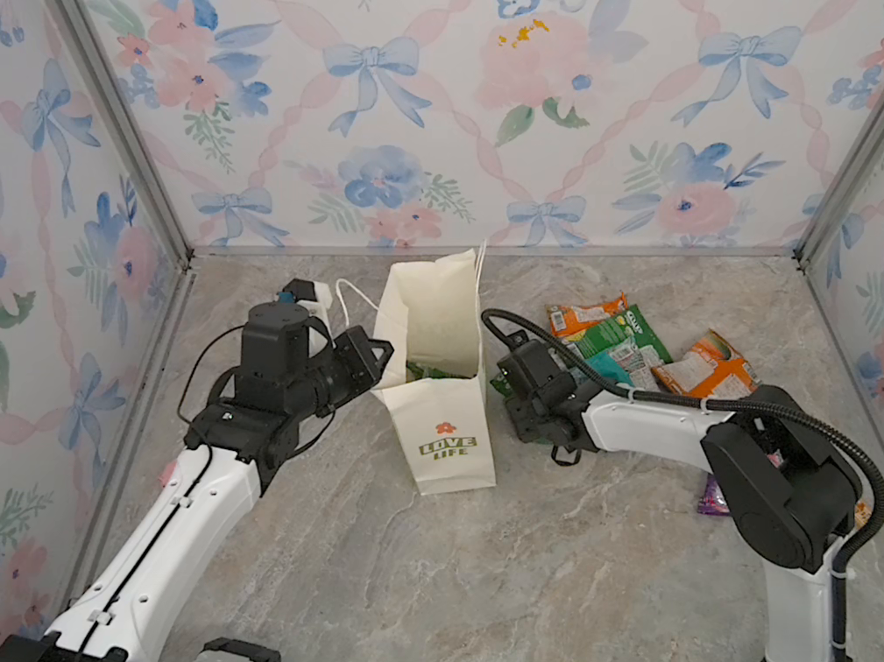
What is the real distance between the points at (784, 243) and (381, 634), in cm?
100.9
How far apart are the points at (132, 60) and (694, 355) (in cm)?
96.6
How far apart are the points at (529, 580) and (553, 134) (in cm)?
68.6
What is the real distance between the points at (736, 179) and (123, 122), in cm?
102.4
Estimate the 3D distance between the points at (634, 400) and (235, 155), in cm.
79.5
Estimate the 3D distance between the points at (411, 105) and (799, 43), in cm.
58.4
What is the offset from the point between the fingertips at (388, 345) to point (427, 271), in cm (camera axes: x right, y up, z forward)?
4.5, 9.6, 6.3
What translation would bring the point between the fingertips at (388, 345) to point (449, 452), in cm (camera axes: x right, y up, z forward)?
7.5, -14.1, 4.5
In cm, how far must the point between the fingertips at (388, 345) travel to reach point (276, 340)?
23.3
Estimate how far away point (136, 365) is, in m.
1.123
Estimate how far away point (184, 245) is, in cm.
124.1
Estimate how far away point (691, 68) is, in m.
0.989
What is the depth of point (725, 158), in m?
1.127
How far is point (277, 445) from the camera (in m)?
0.576
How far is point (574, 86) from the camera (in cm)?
102.2
